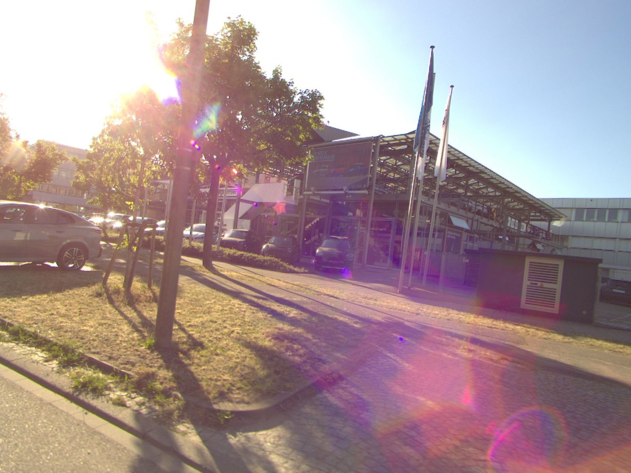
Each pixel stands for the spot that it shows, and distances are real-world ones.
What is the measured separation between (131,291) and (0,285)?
2.38m

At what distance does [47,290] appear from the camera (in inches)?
267

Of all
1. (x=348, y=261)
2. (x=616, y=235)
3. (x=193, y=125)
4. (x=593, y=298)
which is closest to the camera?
(x=193, y=125)

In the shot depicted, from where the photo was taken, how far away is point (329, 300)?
32.7 feet

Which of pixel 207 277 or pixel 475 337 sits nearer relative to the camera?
pixel 475 337

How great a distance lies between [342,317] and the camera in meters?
7.84

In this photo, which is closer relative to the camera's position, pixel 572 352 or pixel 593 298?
pixel 572 352

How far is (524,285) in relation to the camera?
12.0 m

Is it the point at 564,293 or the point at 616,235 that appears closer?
the point at 564,293

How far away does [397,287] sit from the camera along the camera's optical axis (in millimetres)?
15395

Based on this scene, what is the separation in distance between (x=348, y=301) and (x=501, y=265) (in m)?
5.43

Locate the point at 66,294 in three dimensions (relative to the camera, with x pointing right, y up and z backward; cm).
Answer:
(-447, -99, -674)

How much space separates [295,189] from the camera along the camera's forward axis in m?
26.3

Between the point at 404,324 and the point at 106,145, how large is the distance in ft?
21.5

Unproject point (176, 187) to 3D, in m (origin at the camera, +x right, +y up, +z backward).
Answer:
(-1.57, 0.53, -4.33)

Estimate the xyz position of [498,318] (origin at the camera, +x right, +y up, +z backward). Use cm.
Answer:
(468, -204, -1022)

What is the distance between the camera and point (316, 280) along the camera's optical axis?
577 inches

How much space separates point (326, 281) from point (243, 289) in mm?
5405

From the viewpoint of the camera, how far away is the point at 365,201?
26.0 m

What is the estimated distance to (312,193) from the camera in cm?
2448

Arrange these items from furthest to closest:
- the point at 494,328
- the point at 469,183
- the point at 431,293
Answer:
the point at 469,183, the point at 431,293, the point at 494,328

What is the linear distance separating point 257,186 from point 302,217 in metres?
3.80

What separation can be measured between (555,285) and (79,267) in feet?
43.6
